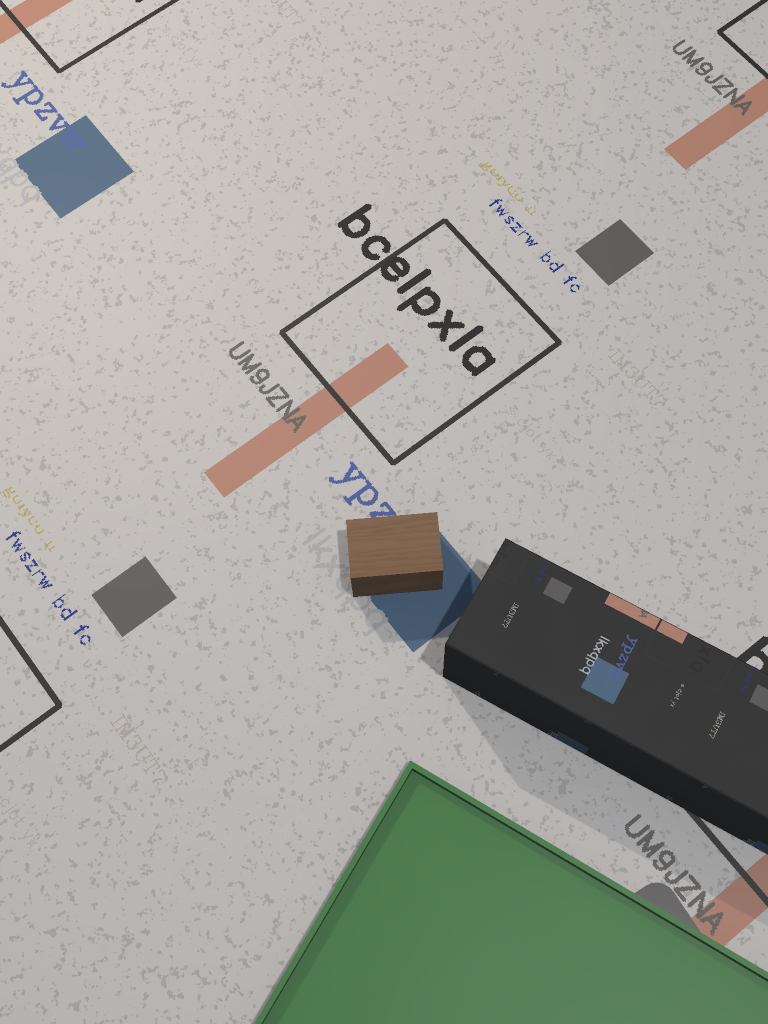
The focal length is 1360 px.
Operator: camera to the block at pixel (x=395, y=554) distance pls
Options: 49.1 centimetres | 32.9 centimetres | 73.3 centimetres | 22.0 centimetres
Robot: 73.3 centimetres
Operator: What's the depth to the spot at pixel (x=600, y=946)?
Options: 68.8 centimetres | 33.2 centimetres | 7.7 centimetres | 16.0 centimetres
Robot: 68.8 centimetres
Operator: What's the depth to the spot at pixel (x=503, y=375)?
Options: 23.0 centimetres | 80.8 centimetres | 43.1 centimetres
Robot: 80.8 centimetres
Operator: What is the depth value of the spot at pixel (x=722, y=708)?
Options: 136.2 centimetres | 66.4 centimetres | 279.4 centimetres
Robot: 66.4 centimetres
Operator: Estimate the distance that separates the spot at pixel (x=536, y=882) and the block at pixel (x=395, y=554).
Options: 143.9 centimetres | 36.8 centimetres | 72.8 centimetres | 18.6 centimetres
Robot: 18.6 centimetres
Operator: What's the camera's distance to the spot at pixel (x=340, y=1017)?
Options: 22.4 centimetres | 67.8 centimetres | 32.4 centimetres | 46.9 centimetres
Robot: 67.8 centimetres
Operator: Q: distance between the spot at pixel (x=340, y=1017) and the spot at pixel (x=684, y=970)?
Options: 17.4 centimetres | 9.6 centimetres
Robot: 17.4 centimetres
